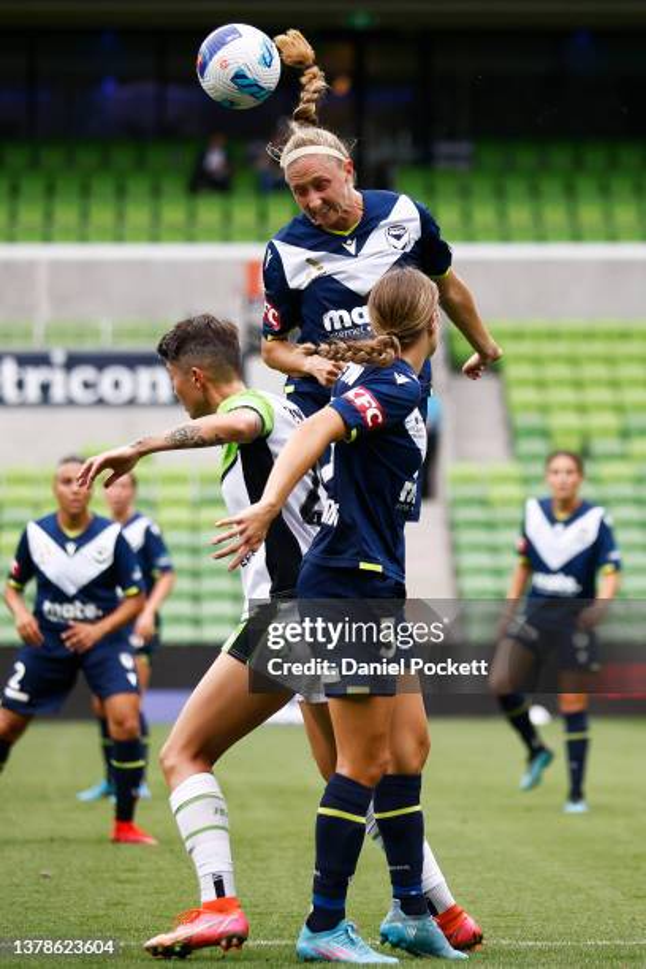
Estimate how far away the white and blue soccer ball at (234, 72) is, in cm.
1239.8
